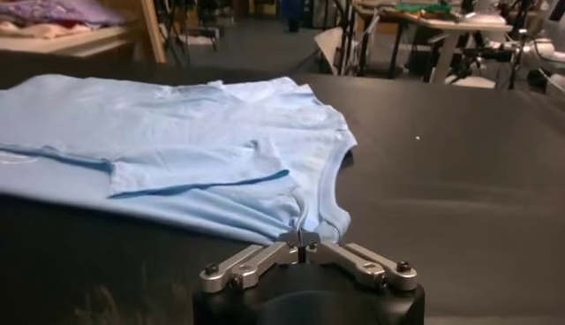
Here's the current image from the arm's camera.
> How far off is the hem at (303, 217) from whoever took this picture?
257 millimetres
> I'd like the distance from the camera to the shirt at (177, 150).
315 millimetres
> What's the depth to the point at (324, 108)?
428 millimetres
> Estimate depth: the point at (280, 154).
318 millimetres
